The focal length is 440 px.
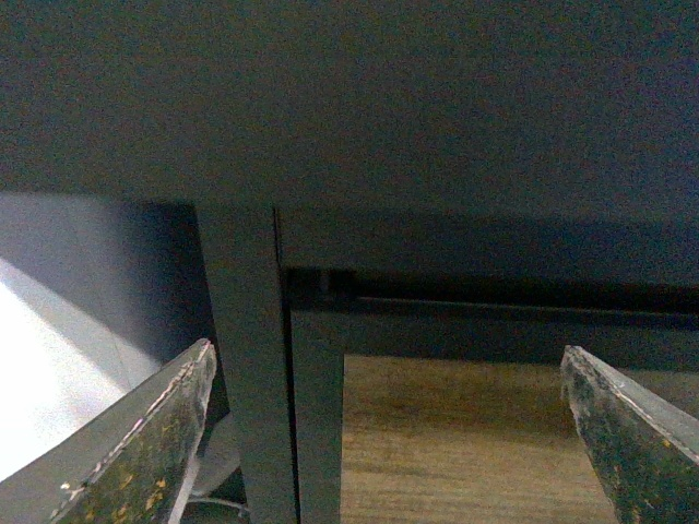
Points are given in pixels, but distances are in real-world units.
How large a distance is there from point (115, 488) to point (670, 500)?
89mm

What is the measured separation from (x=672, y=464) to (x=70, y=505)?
0.091m

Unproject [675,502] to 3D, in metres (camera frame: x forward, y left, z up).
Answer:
(0.071, -0.053, -0.038)

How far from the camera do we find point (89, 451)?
6.6 cm

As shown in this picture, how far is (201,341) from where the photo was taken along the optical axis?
0.097 meters

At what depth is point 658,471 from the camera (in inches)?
2.90

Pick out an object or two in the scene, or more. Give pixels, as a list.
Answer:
- black upright post (257, 370)

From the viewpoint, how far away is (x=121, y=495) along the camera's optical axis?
68mm

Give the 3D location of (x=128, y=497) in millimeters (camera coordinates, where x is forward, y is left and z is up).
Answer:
(70, 35, -37)

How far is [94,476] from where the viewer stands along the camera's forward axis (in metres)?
0.062

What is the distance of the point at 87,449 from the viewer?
6.6 centimetres

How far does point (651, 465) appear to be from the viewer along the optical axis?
0.075m

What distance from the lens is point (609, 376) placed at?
0.283 feet
